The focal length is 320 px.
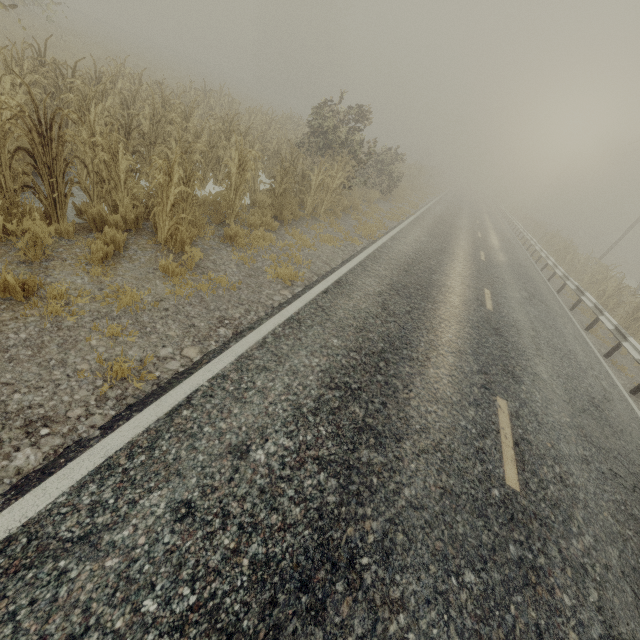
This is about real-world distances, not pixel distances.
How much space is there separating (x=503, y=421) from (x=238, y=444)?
12.7 feet

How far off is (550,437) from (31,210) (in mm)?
8449

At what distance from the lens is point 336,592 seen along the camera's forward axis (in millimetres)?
2301

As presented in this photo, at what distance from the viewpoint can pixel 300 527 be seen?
2.57 meters

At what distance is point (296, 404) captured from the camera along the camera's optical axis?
360 cm

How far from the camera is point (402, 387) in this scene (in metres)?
4.50

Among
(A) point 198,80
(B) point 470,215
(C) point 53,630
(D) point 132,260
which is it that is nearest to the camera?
(C) point 53,630

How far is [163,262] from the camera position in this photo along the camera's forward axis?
4918 mm

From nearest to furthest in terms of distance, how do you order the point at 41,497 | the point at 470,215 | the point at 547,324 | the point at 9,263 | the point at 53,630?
the point at 53,630
the point at 41,497
the point at 9,263
the point at 547,324
the point at 470,215

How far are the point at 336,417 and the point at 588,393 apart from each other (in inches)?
250

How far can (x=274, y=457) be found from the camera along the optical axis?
9.80ft

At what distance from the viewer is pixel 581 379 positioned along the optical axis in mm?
7258

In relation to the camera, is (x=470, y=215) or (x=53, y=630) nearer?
(x=53, y=630)

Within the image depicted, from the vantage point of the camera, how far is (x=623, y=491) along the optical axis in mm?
4520

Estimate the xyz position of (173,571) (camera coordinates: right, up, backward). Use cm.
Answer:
(-96, -165, -210)

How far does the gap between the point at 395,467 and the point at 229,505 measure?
1.72 metres

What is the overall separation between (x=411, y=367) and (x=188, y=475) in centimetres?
349

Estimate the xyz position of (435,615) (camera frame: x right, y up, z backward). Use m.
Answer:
(0.87, -2.22, -2.40)

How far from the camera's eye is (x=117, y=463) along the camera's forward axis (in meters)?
2.52

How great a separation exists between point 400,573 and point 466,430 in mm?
2208

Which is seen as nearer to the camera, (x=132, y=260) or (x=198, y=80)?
(x=132, y=260)

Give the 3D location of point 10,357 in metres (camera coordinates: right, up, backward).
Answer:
(-2.95, -0.36, -3.05)

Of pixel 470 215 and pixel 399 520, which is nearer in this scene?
pixel 399 520
